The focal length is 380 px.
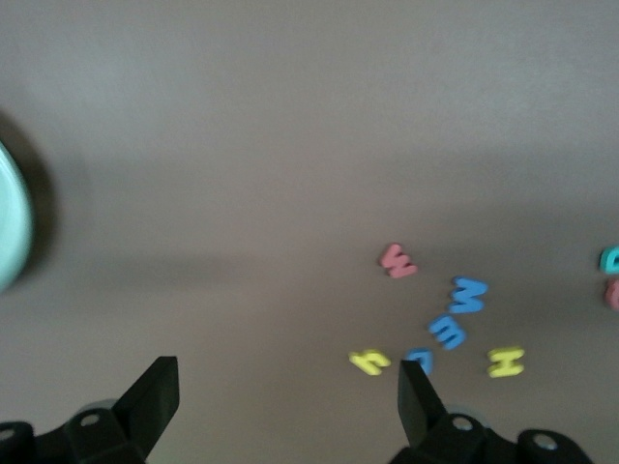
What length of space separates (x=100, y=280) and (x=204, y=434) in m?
0.212

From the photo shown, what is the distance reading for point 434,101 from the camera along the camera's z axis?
327 millimetres

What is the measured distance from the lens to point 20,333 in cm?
38.6

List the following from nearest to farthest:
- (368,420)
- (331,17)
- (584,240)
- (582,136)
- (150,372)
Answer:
1. (150,372)
2. (331,17)
3. (582,136)
4. (584,240)
5. (368,420)

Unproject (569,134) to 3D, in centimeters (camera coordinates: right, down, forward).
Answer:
(23.2, -9.2, 33.5)

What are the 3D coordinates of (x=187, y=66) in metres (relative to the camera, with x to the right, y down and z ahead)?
(-0.106, -0.143, 0.314)

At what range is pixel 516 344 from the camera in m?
0.401

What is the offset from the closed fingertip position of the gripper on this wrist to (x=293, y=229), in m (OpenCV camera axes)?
(-0.008, -0.068, 0.194)

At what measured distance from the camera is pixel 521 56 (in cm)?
31.7

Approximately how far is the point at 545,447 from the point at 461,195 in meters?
0.286

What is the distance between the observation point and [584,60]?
0.317 meters

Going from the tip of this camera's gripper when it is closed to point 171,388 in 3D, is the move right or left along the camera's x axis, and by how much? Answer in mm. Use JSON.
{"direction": "left", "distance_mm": 44}

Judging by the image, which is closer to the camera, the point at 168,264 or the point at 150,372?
the point at 150,372

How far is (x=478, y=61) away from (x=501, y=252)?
0.589 ft

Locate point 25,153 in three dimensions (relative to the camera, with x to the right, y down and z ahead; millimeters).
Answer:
(-256, -74, 332)

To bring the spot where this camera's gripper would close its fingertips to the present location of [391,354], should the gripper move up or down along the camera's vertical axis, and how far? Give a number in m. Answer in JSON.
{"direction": "down", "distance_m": 0.065}

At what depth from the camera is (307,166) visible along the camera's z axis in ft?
1.119

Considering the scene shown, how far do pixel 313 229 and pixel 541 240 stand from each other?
0.734ft

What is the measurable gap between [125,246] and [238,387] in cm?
19.1

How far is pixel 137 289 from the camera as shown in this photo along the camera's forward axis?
37.3 centimetres

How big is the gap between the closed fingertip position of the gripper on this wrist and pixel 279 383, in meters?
0.266

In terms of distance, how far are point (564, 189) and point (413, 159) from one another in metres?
0.148

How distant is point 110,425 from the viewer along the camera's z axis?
102mm

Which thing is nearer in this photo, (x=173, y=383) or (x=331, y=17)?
(x=173, y=383)

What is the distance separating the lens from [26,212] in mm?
328

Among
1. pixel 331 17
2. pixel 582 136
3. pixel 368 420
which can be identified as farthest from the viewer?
pixel 368 420

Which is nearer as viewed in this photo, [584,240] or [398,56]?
[398,56]
